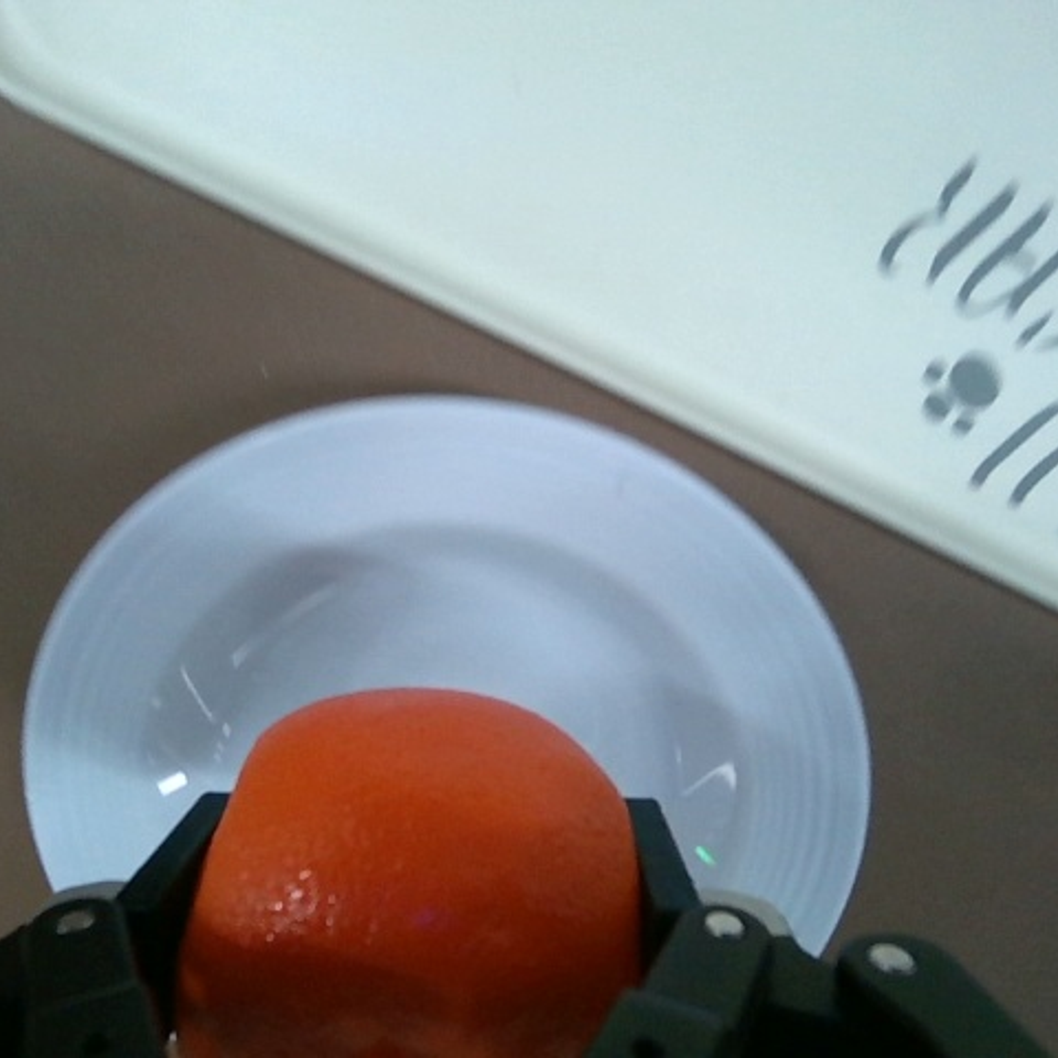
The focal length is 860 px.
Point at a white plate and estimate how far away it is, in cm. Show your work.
Location: (512, 552)
Edges: (51, 625), (857, 691)
Apparent size = √((857 - 51)² + (691 - 625)²) = 809 px
Real size ≈ 20.4 cm
Depth = focal length · real size / apparent size = 860 · 20.4 / 809 = 21.7 cm
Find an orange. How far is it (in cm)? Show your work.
Location: (419, 887)
Edges: (203, 873), (635, 873)
Apparent size = 635 - 203 = 432 px
Real size ≈ 6.4 cm
Depth = focal length · real size / apparent size = 860 · 6.4 / 432 = 12.7 cm
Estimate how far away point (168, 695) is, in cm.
22.7
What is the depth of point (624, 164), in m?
0.20
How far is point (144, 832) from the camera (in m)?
0.24
